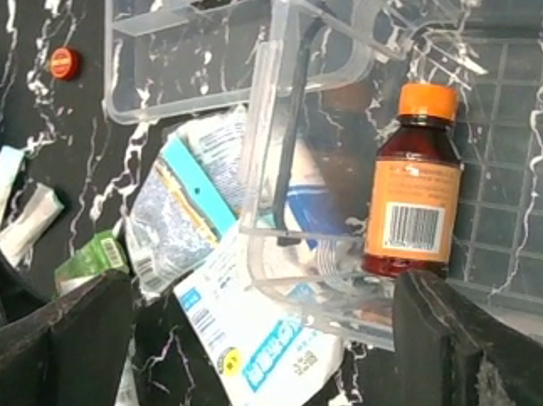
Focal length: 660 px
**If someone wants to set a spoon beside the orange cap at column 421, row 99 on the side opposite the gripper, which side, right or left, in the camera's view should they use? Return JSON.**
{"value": "right"}

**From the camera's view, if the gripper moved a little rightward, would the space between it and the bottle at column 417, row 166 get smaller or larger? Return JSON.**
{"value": "smaller"}

